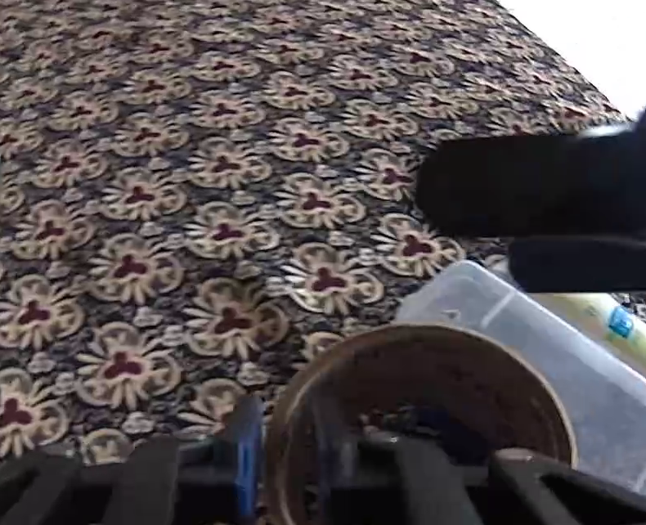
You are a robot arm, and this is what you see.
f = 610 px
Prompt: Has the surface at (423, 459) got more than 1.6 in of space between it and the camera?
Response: Yes.

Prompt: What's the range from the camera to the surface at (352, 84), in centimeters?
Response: Roughly 36.8 cm.

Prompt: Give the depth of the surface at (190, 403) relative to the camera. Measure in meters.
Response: Roughly 0.218 m.

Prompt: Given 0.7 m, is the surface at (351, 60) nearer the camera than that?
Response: Yes.

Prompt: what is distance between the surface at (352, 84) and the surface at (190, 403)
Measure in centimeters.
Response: Roughly 23.1 cm.

